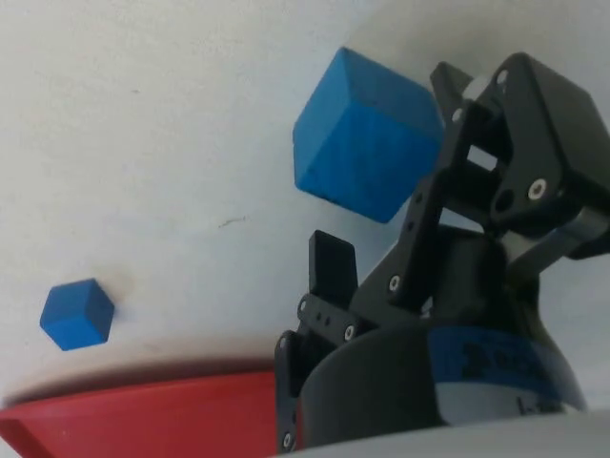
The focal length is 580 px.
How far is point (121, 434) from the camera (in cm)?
47.7
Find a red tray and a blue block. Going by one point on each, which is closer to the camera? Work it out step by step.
Red tray: at (221, 415), depth ≈ 46.3 cm
Blue block: at (367, 134), depth ≈ 23.3 cm
Depths: 23.3 < 46.3
Answer: blue block
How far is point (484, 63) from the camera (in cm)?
26.6
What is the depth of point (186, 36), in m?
0.252
